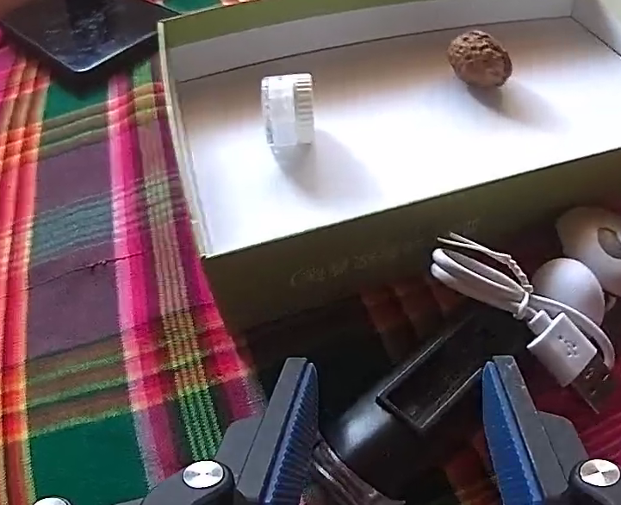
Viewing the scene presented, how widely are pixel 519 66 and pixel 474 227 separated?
0.134m

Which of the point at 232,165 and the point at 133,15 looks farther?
the point at 133,15

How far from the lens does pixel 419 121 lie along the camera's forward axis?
215mm

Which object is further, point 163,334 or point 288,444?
point 163,334

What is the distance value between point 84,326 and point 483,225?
13.1 cm

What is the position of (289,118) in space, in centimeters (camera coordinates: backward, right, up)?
(-18.9, -0.8, 4.8)

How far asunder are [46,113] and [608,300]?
0.856ft

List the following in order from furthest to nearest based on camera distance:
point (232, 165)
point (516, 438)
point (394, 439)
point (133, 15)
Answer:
point (133, 15)
point (232, 165)
point (394, 439)
point (516, 438)

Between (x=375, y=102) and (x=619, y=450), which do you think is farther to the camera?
(x=375, y=102)

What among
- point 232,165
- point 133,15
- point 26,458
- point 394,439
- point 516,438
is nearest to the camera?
point 516,438

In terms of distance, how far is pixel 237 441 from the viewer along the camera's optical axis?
0.090 m

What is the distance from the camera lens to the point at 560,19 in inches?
10.80

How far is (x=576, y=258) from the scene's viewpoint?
0.142 m

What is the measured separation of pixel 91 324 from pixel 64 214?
57 mm

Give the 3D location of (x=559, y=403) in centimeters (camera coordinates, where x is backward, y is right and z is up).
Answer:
(-13.4, 6.9, -4.4)

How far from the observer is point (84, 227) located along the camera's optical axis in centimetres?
19.2

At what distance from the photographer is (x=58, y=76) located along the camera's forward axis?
0.874ft

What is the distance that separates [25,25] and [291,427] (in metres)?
0.336

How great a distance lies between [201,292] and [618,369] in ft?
0.435

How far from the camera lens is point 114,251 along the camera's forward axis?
0.183 m

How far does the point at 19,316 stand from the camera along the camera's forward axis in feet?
0.549

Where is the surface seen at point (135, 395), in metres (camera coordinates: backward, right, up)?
(-0.148, -0.053, -0.042)

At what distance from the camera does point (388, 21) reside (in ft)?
0.824
